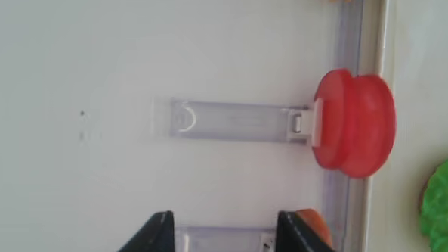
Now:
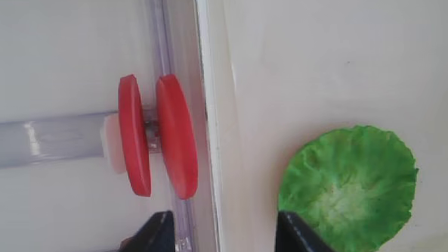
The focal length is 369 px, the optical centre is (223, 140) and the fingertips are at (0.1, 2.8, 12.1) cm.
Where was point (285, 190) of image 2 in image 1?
[430, 194]
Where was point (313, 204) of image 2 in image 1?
out of view
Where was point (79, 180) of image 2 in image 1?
[258, 160]
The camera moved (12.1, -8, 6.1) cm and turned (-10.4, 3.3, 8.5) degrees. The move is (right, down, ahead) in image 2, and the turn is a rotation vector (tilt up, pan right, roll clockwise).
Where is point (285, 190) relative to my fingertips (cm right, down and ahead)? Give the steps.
In image 1: (430, 194)
Lens distortion: small
With the camera's turn undone = (430, 194) rotated by (10.4, -3.3, -8.5) degrees = (403, 98)
Shift in x = 403 − 285 = 118 px
Pixels from centre = 403 − 223 = 180 px
Depth = (focal length × move right − pixels from centre × move ahead) ÷ shift = (369 × 12.1 − 180 × 6.1) ÷ 118 = (4464.9 − 1098) ÷ 118 = 3366.9 ÷ 118 = 28.5 cm
Right of the camera = (x − centre x) × depth ÷ focal length = (285 − 223) × 28.5 ÷ 369 = 4.8 cm
Down from the camera = (y − centre y) × depth ÷ focal length = (190 − 140) × 28.5 ÷ 369 = 3.9 cm
Offset = (right, down, depth) − fingertips = (4.8, 3.9, 28.5) − (0.1, 2.8, 12.1) = (4.7, 1.1, 16.4) cm
Between the fingers? no
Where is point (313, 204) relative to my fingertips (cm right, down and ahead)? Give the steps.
In image 1: out of view, so can't triangulate
Depth ≈ 30.2 cm
Right of the camera = (x − centre x) × depth ÷ focal length = (313 − 223) × 30.2 ÷ 369 = 7.4 cm
Down from the camera = (y − centre y) × depth ÷ focal length = (204 − 140) × 30.2 ÷ 369 = 5.2 cm
Offset = (right, down, depth) − fingertips = (7.4, 5.2, 30.2) − (0.1, 2.8, 12.1) = (7.3, 2.4, 18.1) cm
Between the fingers? no
